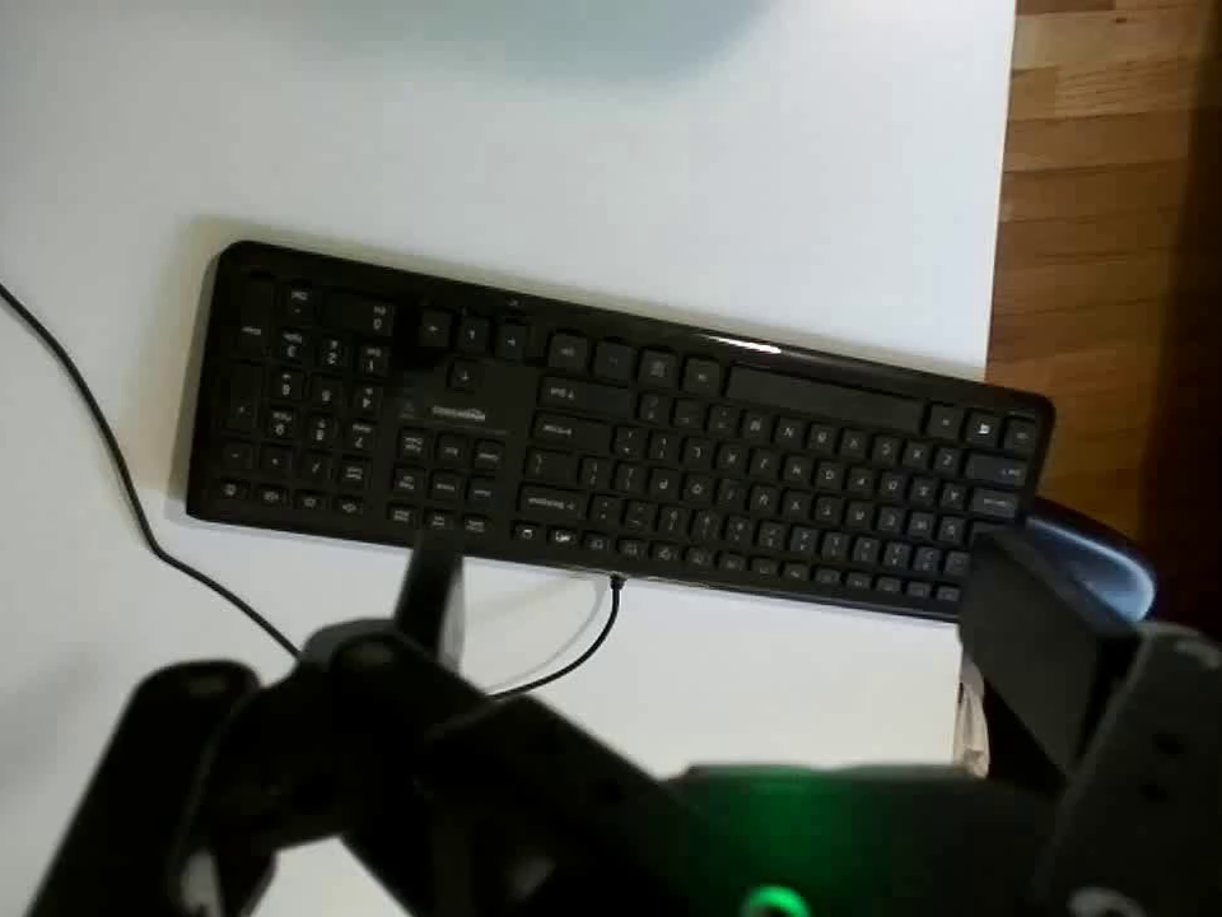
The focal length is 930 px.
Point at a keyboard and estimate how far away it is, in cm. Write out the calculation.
Location: (624, 443)
Edge pixels: (201, 377), (1031, 500)
Size in the image = √((1031 − 201)² + (500 − 377)²) = 839 px
Real size ≈ 44.9 cm
Distance from the camera = focal length × real size / size in the image = 930 × 44.9 / 839 = 49.8 cm
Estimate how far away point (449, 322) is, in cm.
45.6
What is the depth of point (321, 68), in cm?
42.7
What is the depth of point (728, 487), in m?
0.496
